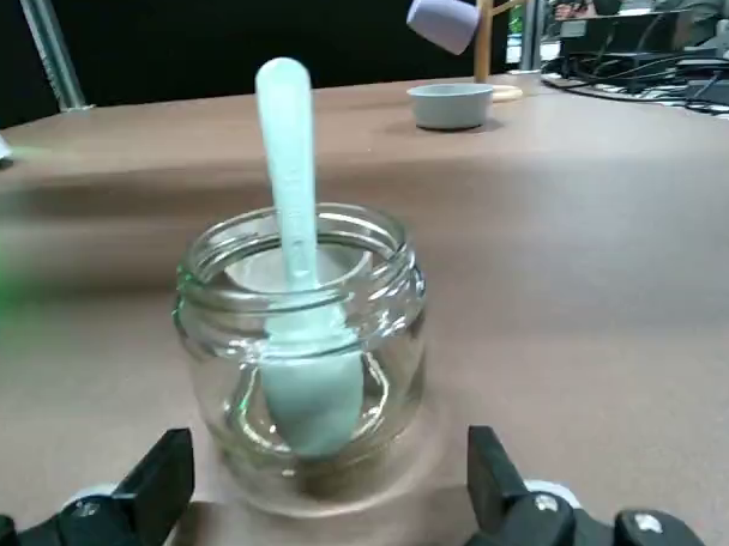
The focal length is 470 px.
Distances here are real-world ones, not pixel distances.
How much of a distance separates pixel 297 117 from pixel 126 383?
138 millimetres

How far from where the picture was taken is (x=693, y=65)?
760mm

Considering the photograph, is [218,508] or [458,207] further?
[458,207]

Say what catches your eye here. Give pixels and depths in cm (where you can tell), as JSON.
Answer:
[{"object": "green IKEA spoon", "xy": [297, 283], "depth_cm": 16.4}, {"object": "transparent spice bottle", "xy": [301, 355]}]

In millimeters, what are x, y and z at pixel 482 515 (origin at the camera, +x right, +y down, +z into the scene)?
(31, 63, 120)

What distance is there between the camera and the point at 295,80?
152 mm

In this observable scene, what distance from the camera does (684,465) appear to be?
0.147 meters

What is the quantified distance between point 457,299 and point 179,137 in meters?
0.623

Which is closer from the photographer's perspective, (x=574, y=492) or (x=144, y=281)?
(x=574, y=492)

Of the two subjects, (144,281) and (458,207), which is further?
(458,207)

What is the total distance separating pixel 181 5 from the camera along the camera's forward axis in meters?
1.067

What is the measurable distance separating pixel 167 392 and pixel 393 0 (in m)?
1.138

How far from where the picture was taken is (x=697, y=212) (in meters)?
0.322

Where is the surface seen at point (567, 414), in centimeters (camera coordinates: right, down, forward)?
(7.4, 5.2, 16.8)

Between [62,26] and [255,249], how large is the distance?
125.4 cm

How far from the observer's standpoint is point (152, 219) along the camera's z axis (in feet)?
1.271

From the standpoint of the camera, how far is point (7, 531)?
0.301 feet

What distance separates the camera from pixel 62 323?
24.8cm
